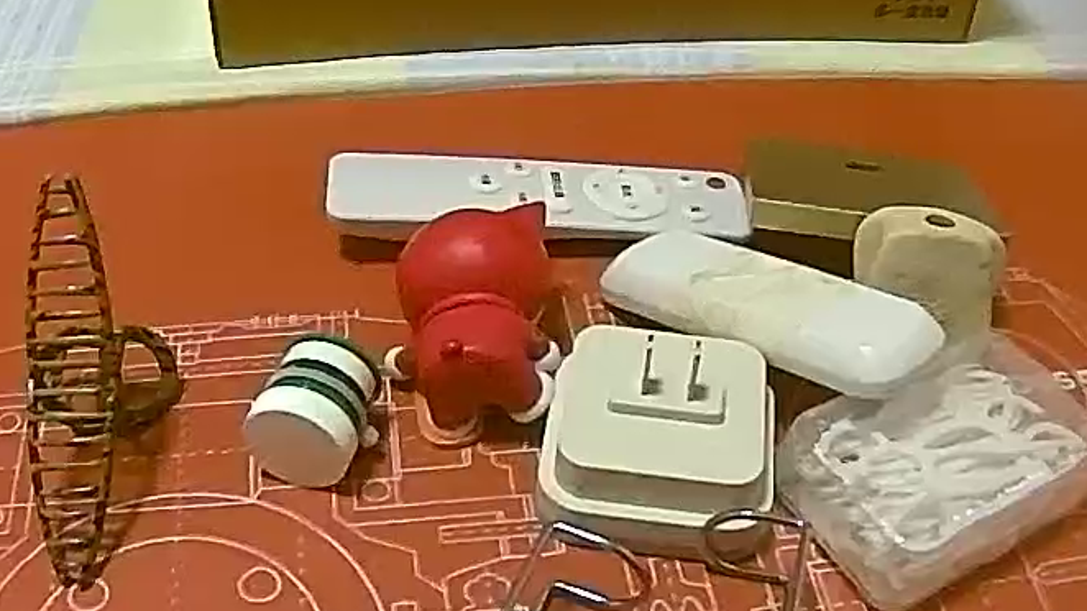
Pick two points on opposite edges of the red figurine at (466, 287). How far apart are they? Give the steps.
Actual size ≈ 6.1 cm
Edge pixels: (457, 211), (481, 415)
Size in pixels = √((481 − 457)² + (415 − 211)²) = 205 px
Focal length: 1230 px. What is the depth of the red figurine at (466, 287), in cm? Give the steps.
Distance from the camera = focal length × actual size / size in pixels = 1230 × 6.1 / 205 = 36.6 cm
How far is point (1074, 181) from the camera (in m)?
0.461
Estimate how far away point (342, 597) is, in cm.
31.4
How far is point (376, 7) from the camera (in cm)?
46.5
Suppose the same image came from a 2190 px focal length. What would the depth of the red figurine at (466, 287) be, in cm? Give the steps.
Distance from the camera = focal length × actual size / size in pixels = 2190 × 6.1 / 205 = 65.2 cm
